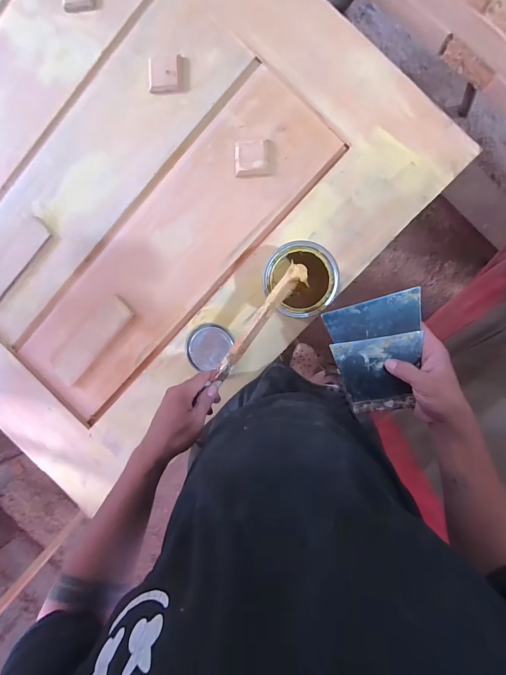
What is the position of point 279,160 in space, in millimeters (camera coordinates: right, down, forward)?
(46, -314, 542)

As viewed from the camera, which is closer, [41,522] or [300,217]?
[300,217]

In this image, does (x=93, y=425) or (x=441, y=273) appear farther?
(x=441, y=273)

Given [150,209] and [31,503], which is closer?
[150,209]

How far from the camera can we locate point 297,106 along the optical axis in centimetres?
53.4

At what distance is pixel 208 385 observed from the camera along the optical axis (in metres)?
0.426

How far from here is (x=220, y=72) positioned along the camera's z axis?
0.542 metres

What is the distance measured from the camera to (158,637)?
177 millimetres

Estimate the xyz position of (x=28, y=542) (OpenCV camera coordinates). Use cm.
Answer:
(-120.0, 109.6, 162.8)

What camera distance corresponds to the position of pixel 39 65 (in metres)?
0.590

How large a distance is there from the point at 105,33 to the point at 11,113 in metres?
0.247

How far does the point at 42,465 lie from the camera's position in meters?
0.628

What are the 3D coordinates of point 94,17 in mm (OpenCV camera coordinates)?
(-293, -594, 566)

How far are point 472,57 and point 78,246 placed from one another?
0.776 metres

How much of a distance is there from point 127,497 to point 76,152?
61.5 cm

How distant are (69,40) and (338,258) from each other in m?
0.652

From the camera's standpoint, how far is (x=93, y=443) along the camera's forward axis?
617mm

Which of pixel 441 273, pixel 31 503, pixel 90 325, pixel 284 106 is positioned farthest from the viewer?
pixel 31 503

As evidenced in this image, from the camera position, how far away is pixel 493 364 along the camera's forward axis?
89.6 cm

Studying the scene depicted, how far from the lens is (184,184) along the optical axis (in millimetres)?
568

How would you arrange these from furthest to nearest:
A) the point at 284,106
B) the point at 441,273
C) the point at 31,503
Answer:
the point at 31,503 → the point at 441,273 → the point at 284,106

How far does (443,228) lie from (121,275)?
1.370 metres

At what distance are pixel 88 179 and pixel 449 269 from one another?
138.6 cm
